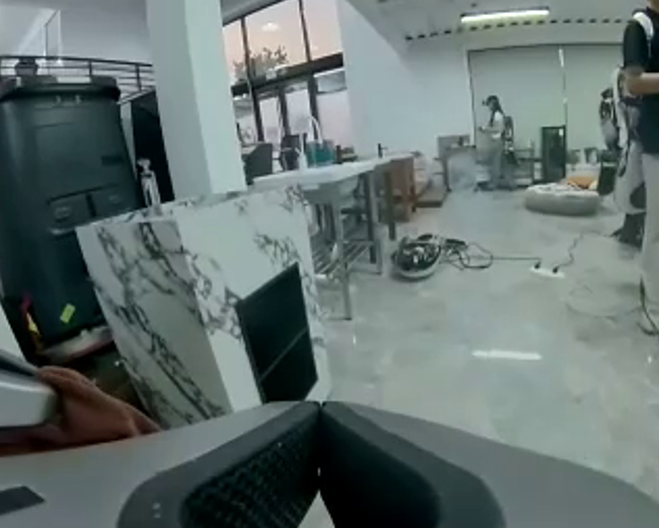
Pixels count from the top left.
Q: in the picture how much farther away the spot at pixel <502, 208> is than the white column near <181, 40>
A: Approx. 267.8 cm.
Q: What's the camera's distance to the spot at pixel <250, 354>?
A: Approx. 70.2 cm.
Q: How far away does the spot at pixel <238, 186> sit from the point where this was shot?
A: Approx. 127.5 cm.
Q: Need to know the nearer one: the spot at pixel <156, 258> or the spot at pixel <80, 96>.
A: The spot at pixel <156, 258>.
Q: What's the distance to the spot at pixel <107, 277> from the camera position?
A: Approx. 69.0 cm.
